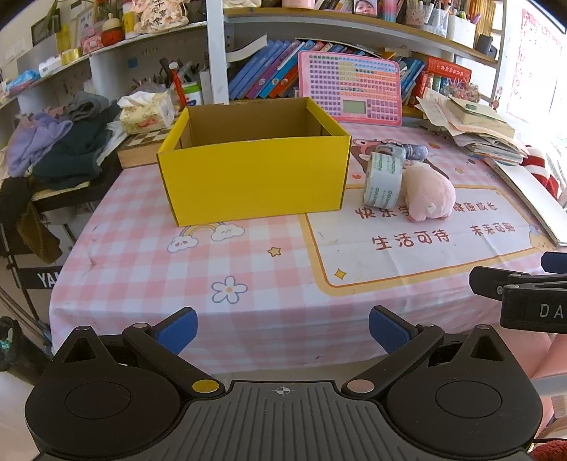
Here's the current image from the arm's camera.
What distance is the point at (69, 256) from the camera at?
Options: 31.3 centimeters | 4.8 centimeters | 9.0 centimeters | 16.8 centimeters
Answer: 31.3 centimeters
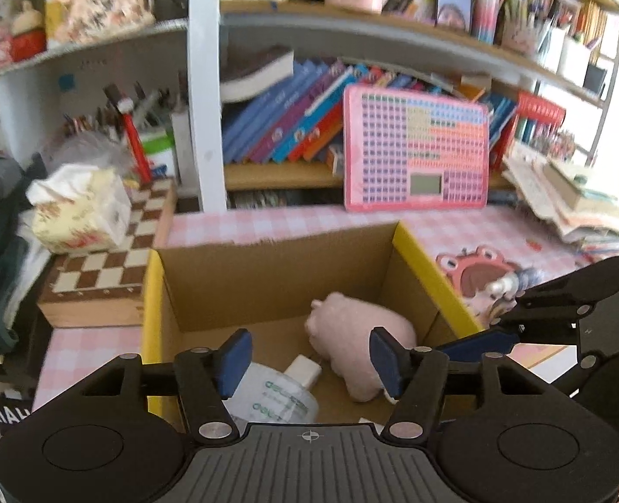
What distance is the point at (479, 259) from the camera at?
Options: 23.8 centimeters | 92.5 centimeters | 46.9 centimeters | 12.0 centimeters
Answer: 46.9 centimeters
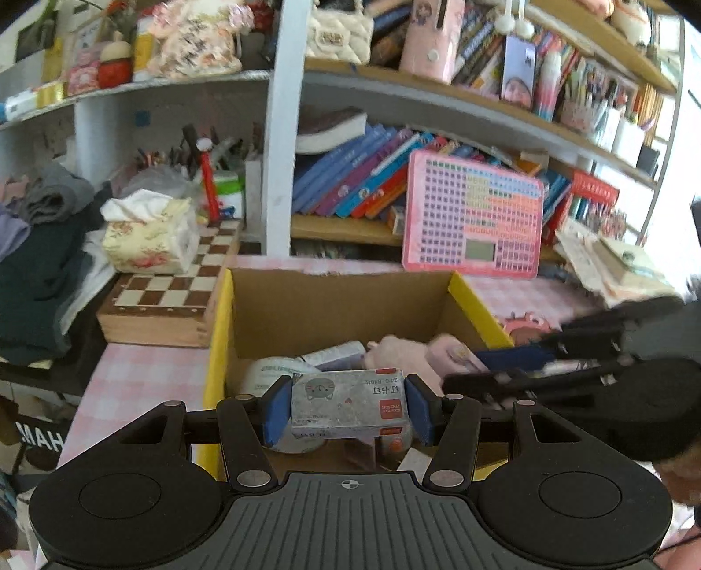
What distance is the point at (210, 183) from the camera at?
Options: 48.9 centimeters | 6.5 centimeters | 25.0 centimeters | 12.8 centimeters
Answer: 48.9 centimeters
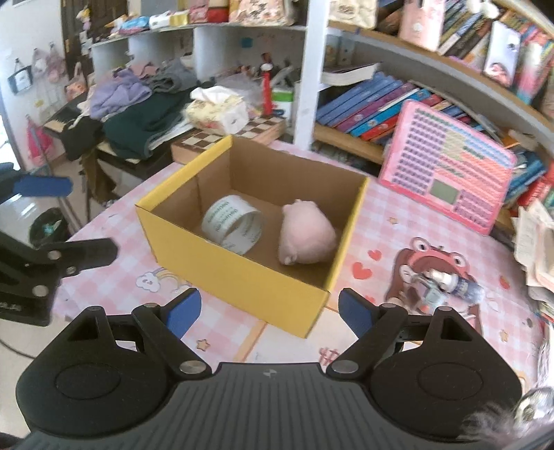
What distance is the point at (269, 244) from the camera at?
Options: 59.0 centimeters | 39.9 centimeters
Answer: 39.9 centimeters
